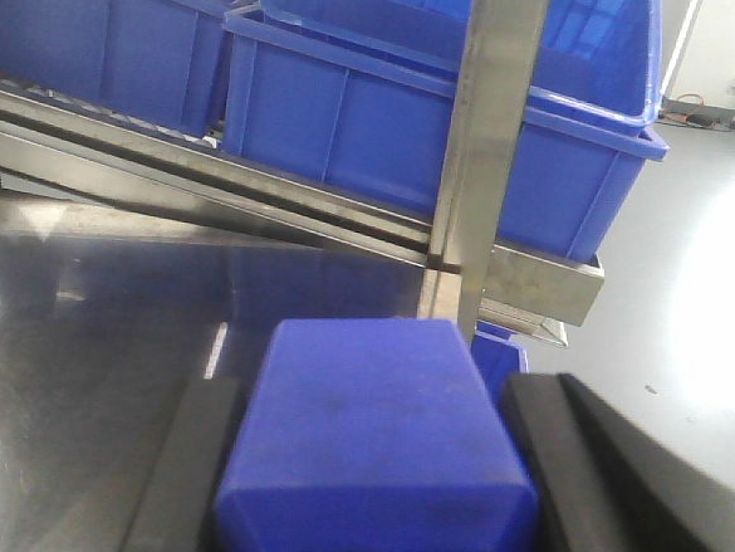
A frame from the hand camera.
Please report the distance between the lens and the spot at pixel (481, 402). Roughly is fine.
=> That's 9 cm.
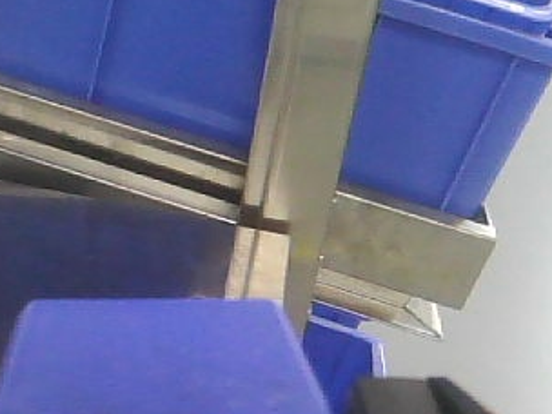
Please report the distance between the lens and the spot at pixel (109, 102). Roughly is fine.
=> That's 68 cm.
